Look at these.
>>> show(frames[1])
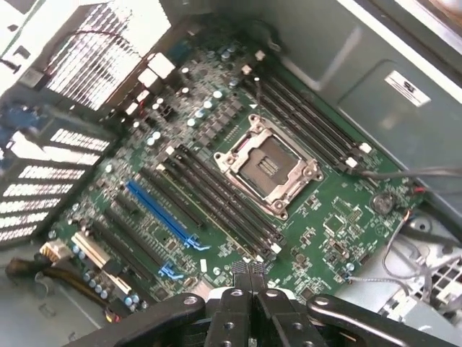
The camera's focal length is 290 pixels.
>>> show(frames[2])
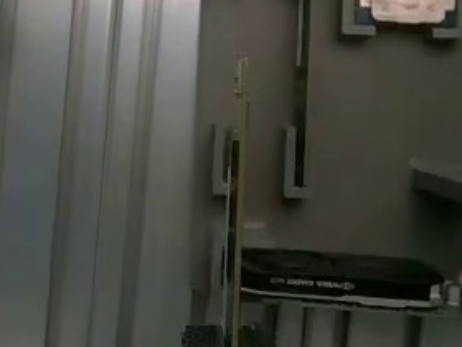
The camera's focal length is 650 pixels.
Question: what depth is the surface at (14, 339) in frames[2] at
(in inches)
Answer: The surface at (14, 339) in frames[2] sits 14.1 inches from the camera.

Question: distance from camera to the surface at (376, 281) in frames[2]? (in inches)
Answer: The distance from the camera to the surface at (376, 281) in frames[2] is 11.4 inches.

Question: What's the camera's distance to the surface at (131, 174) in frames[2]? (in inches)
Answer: From where the picture was taken, the surface at (131, 174) in frames[2] is about 13.9 inches away.

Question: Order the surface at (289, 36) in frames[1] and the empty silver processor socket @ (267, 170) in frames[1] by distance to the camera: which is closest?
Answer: Checking the surface at (289, 36) in frames[1] against the empty silver processor socket @ (267, 170) in frames[1], the one with less depth is the surface at (289, 36) in frames[1].

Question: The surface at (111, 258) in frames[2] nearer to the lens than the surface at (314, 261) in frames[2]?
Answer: no

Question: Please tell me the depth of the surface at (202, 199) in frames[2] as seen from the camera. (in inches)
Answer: The camera sees the surface at (202, 199) in frames[2] at a depth of 13.9 inches.

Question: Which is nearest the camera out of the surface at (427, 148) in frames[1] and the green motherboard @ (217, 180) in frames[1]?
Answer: The nearer to the camera, of the surface at (427, 148) in frames[1] and the green motherboard @ (217, 180) in frames[1], is the surface at (427, 148) in frames[1].

